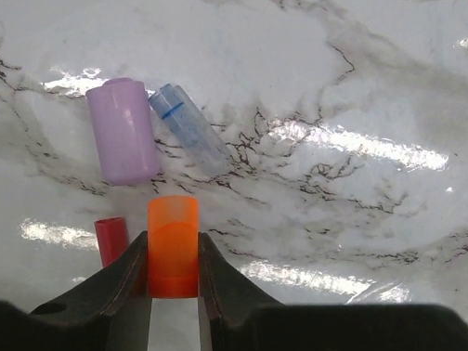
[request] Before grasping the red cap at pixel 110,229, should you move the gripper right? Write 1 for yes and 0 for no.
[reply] 0
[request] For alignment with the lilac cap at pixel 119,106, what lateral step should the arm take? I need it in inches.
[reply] left: 0.9
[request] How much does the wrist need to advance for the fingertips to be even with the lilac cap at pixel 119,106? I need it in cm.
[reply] 3.8
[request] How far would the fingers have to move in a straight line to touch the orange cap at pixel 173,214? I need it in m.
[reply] 0.021
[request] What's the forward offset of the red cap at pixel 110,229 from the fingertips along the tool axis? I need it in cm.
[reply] 0.9
